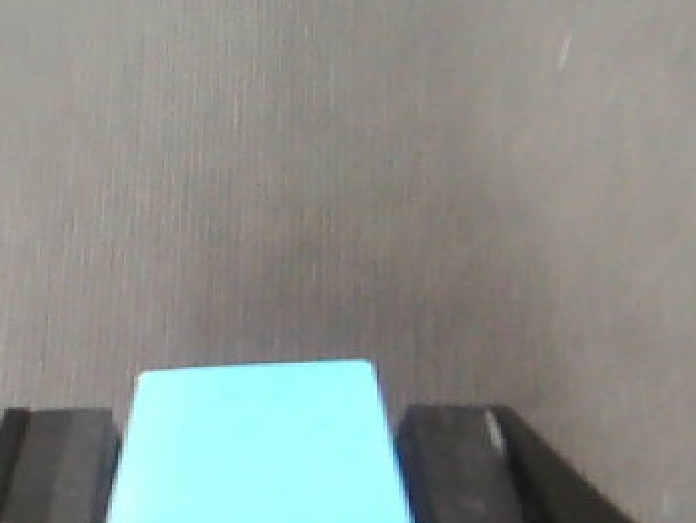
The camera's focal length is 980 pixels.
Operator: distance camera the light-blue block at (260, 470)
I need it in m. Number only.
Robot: 0.095
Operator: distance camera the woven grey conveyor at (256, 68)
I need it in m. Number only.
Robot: 0.308
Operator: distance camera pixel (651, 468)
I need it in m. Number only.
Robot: 0.265
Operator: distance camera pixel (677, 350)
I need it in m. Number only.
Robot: 0.278
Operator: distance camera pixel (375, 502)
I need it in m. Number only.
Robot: 0.092
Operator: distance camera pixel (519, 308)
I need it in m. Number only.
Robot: 0.281
